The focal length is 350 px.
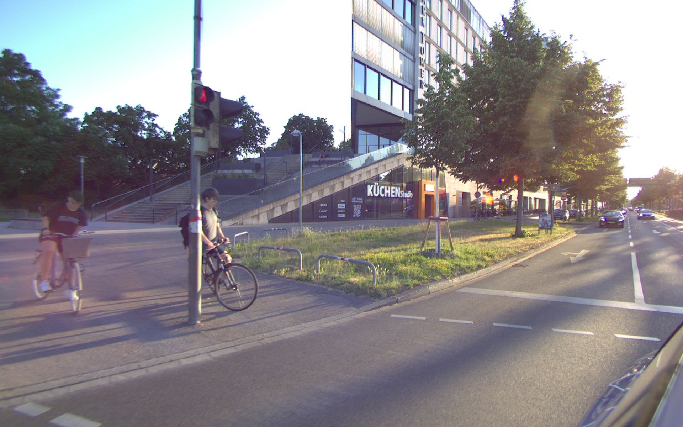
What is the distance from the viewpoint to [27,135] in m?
34.1

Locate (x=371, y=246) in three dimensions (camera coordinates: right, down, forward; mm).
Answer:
(1176, 1222, 12005)

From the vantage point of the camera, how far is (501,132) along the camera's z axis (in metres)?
17.6

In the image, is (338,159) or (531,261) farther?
(338,159)

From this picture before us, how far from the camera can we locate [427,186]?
38.1m

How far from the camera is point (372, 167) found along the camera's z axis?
102 ft

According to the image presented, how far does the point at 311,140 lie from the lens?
237 feet

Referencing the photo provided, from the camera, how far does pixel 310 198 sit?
1020 inches

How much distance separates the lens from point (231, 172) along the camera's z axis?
26648 millimetres

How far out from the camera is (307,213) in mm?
25794

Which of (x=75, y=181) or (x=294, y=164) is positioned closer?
(x=294, y=164)

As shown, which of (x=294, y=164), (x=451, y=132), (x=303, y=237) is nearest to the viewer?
(x=451, y=132)

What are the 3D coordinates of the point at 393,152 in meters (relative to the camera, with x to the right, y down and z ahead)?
(5.54, -5.35, 34.63)

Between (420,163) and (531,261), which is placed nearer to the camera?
(420,163)

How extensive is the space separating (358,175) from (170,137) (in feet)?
105

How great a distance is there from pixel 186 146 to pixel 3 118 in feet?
62.5

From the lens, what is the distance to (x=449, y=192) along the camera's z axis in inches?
1723

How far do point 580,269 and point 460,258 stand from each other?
127 inches

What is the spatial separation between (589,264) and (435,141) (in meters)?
5.58

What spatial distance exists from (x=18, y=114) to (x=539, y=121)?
1788 inches

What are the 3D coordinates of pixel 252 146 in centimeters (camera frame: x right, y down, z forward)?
(-1418, -1023, 5930)

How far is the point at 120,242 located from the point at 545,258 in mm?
14465

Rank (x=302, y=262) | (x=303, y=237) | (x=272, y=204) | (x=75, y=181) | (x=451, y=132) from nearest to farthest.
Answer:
(x=302, y=262) → (x=451, y=132) → (x=303, y=237) → (x=272, y=204) → (x=75, y=181)
